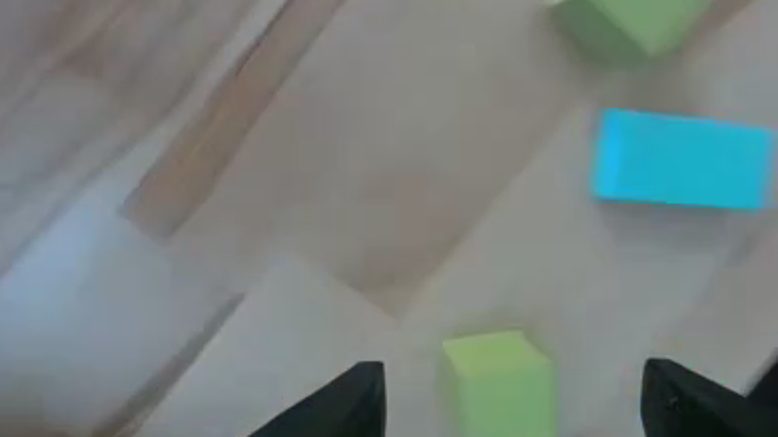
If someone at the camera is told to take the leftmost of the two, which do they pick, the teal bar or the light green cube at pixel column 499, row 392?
the light green cube
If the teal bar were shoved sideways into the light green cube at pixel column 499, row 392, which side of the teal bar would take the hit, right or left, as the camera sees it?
left
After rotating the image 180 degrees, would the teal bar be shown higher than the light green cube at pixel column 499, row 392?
no
